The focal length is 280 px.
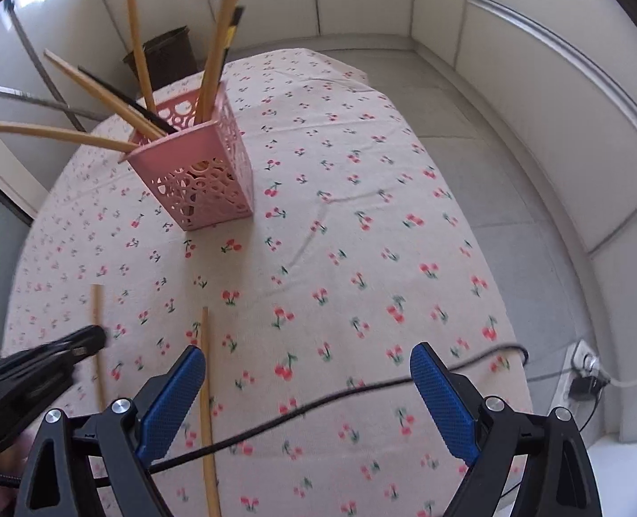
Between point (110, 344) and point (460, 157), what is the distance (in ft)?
2.56

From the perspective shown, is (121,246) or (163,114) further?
(121,246)

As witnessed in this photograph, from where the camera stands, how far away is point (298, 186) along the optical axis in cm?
24.5

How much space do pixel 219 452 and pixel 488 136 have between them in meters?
0.93

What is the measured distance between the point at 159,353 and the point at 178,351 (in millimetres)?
20

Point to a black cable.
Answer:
(319, 402)

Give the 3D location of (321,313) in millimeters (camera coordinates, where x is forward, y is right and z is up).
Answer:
(190, 2, -38)

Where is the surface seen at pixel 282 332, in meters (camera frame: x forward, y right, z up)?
(0.186, -0.025, -0.052)

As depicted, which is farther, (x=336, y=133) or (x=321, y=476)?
(x=336, y=133)

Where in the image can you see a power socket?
(585,372)

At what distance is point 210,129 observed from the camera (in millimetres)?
147

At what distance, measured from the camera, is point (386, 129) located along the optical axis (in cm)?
27.8

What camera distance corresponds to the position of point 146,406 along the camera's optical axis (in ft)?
0.21

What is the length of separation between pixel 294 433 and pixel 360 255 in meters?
0.14

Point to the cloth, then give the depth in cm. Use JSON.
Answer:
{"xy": [358, 248], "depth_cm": 21.2}

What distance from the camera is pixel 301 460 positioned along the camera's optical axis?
0.14 metres

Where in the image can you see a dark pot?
[166,56]

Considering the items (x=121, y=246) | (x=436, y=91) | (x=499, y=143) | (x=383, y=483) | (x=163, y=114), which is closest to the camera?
(x=383, y=483)

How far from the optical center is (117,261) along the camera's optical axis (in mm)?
225

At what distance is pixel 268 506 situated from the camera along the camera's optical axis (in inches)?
4.99

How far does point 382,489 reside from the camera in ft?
0.42
